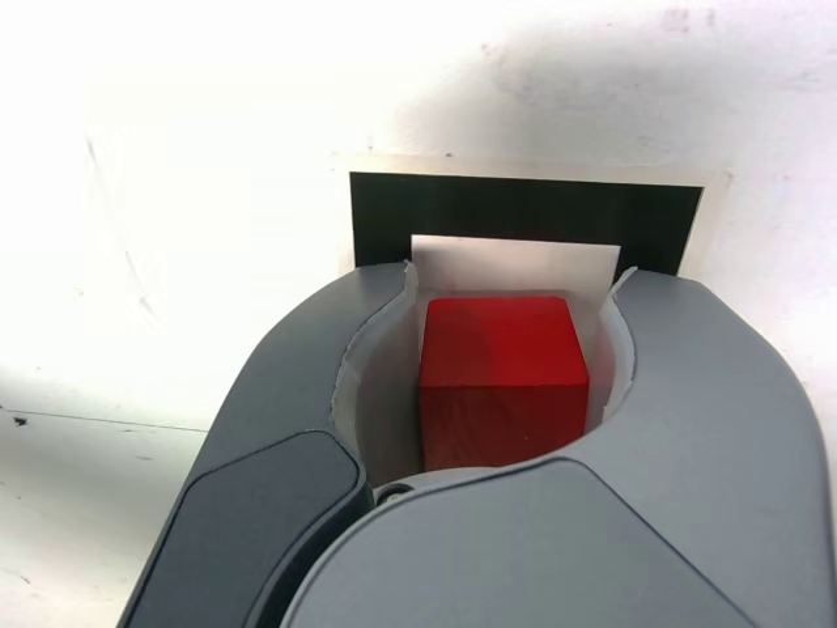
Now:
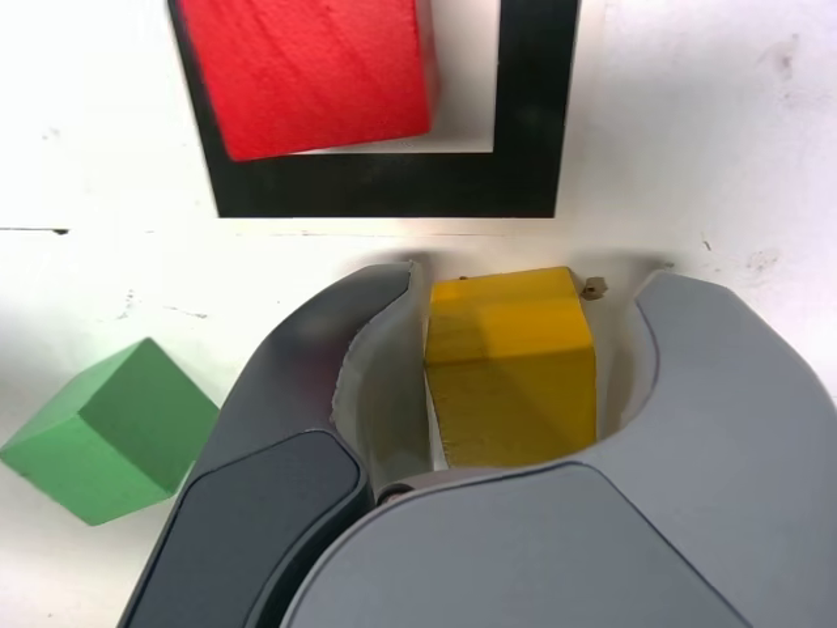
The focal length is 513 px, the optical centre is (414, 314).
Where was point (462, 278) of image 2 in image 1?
hidden
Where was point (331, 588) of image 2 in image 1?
on the gripper
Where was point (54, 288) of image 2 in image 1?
hidden
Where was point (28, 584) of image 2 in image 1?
out of view
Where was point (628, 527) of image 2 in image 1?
on the gripper
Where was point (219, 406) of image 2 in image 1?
hidden
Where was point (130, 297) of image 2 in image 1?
hidden
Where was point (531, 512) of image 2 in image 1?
on the gripper
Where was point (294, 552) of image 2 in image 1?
on the gripper
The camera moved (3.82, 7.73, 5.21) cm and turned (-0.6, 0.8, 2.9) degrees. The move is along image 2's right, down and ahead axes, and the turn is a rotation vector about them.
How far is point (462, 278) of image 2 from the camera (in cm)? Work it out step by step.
Match in image 1: hidden, so can't triangulate
Depth by eye ≈ 15.3 cm
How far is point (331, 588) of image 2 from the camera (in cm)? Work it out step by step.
Match in image 1: it moves with the camera, so can't triangulate
Depth by eye ≈ 5.3 cm
